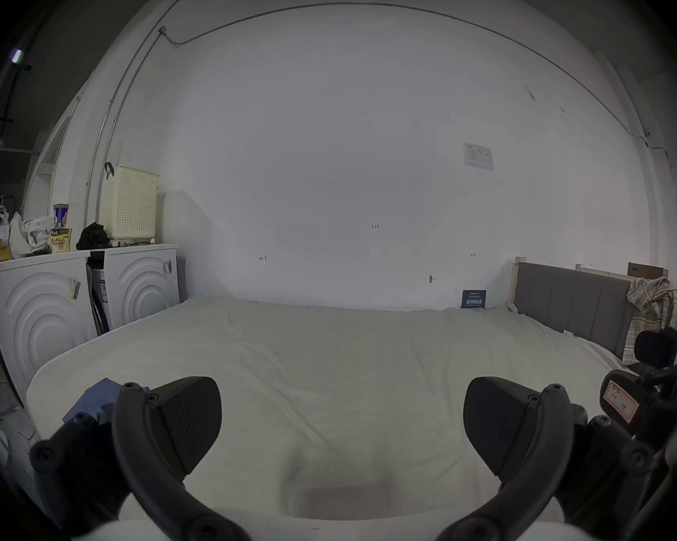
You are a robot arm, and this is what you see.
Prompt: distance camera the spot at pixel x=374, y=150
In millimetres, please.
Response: about 1126 mm

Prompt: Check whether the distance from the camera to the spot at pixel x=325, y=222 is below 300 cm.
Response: yes

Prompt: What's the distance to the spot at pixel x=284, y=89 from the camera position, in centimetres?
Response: about 110.9 cm

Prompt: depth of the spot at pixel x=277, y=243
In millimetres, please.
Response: about 1227 mm

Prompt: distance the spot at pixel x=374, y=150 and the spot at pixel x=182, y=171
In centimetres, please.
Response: about 134.6 cm

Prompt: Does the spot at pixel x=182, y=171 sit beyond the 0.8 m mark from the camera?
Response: yes

